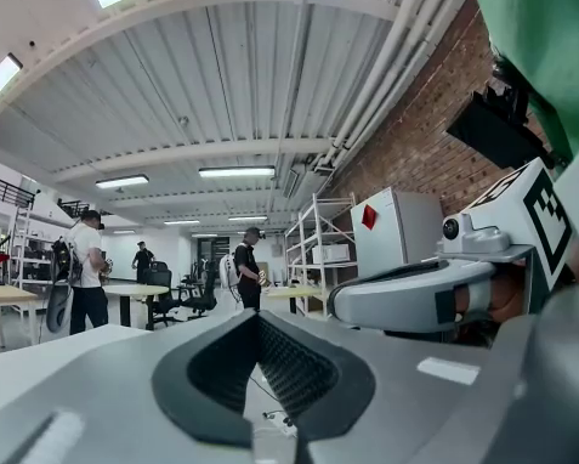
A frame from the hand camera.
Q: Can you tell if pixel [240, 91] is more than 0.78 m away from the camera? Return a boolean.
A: true
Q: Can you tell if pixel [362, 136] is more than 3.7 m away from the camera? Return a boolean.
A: false
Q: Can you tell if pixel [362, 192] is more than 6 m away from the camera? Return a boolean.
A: false
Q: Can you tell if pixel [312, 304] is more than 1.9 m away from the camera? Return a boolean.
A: true
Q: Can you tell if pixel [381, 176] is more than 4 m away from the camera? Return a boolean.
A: false
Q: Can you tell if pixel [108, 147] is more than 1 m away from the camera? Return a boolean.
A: true
